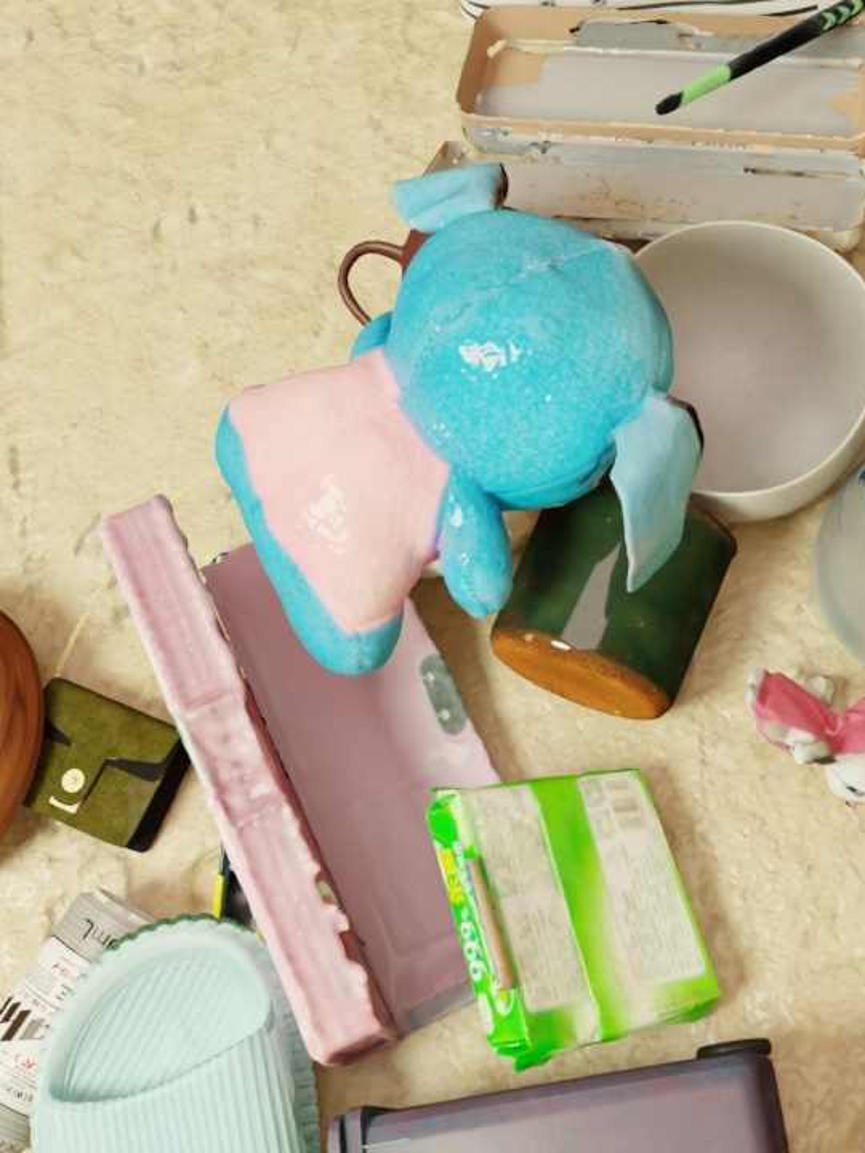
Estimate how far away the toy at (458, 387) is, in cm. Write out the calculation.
Opposite edges: (218, 468), (671, 329)
Real size parallel to the image plane ≈ 18.6 cm
Size in the image = √((671 − 218)² + (468 − 329)²) = 474 px
Focal length ≈ 1470 px
Depth = focal length × real size / size in the image = 1470 × 18.6 / 474 = 57.7 cm
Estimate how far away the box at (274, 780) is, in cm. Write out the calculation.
Opposite edges: (162, 496), (389, 1044)
Real size parallel to the image plane ≈ 24.2 cm
Size in the image = √((389 − 162)² + (1044 − 496)²) = 593 px
Depth = focal length × real size / size in the image = 1470 × 24.2 / 593 = 60.0 cm
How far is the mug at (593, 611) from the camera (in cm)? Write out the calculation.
Opposite edges: (692, 501), (605, 714)
Real size parallel to the image plane ≈ 9.6 cm
Size in the image = √((692 − 605)² + (714 − 501)²) = 230 px
Depth = focal length × real size / size in the image = 1470 × 9.6 / 230 = 61.4 cm
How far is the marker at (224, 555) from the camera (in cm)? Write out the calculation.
Opposite edges: (210, 558), (441, 570)
Real size parallel to the image plane ≈ 10.7 cm
Size in the image = √((441 − 210)² + (570 − 558)²) = 231 px
Depth = focal length × real size / size in the image = 1470 × 10.7 / 231 = 68.1 cm
